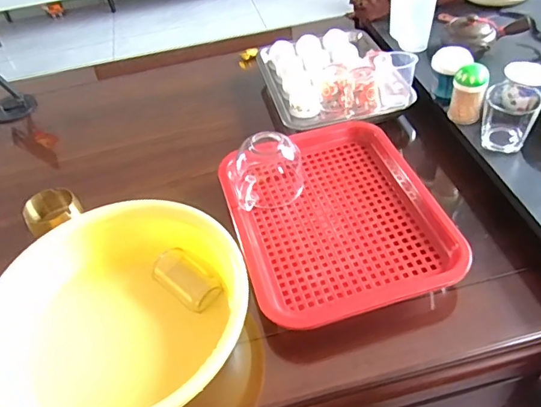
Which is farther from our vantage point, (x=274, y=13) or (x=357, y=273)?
(x=274, y=13)

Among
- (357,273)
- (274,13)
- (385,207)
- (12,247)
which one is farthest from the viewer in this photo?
(274,13)

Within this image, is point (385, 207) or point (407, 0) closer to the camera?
point (385, 207)

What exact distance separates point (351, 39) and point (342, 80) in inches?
6.82

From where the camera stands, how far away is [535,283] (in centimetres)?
64.7

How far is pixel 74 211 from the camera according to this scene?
694 mm

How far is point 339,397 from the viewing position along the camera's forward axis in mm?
608

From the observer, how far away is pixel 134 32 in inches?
89.87

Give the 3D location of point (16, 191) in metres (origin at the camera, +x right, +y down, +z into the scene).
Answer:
(-0.415, -0.020, 0.774)

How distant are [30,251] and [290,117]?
0.457 m

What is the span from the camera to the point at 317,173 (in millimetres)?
733

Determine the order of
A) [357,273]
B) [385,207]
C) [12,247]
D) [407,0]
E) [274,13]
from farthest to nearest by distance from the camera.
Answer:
[274,13]
[407,0]
[12,247]
[385,207]
[357,273]

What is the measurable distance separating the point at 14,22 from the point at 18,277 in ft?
7.525

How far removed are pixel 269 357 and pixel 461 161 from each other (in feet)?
1.377

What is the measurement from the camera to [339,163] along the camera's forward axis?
74.2cm

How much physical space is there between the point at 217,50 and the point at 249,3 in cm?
144.7

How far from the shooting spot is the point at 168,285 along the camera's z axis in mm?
596

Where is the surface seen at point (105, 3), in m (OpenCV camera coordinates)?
(-0.837, -1.014, 2.403)

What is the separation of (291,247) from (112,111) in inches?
19.35

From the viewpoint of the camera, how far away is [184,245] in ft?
2.094

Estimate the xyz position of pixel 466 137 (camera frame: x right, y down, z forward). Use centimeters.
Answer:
(29.9, -10.1, 72.4)

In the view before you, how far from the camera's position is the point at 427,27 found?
0.859m

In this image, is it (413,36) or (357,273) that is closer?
(357,273)
